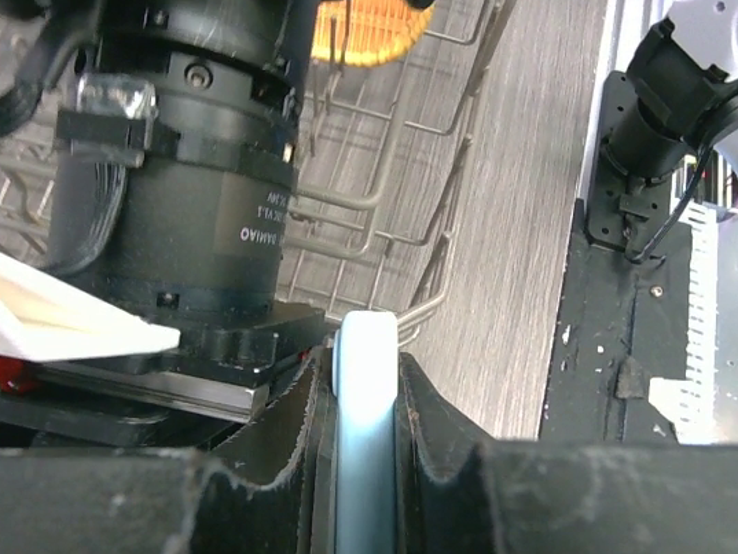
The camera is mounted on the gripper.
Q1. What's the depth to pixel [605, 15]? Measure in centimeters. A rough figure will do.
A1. Pixel [605, 15] sits about 58 cm away.

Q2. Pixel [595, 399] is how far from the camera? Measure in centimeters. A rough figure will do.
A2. Approximately 40 cm.

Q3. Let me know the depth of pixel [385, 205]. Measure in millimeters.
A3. 457 mm or so.

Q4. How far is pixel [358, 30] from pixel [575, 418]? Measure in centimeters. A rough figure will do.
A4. approx 35 cm

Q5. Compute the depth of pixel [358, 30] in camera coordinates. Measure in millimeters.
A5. Depth: 444 mm.

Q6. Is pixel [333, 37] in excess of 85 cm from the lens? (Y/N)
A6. N

